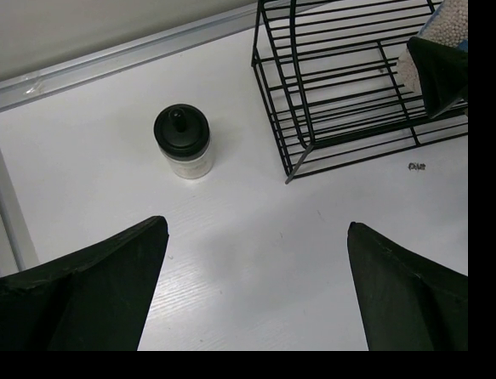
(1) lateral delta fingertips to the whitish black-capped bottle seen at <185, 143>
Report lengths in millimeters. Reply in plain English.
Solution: Around 88mm left.
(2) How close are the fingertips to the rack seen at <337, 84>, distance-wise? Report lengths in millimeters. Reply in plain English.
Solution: 437mm in a straight line.
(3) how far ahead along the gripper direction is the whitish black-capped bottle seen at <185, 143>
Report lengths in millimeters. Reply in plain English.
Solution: It's 193mm.
